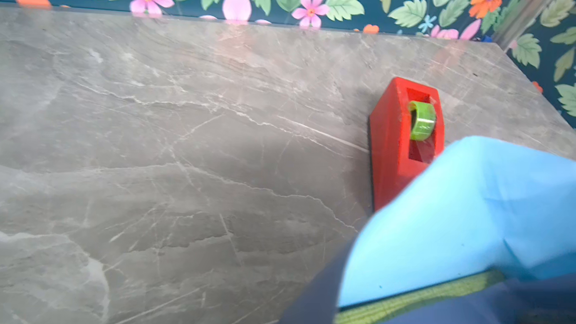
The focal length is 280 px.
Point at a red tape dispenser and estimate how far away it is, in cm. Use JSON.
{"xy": [406, 139], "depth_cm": 28.6}
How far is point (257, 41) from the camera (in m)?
0.406
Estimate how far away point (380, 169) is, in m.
0.308
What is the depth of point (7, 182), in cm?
22.9
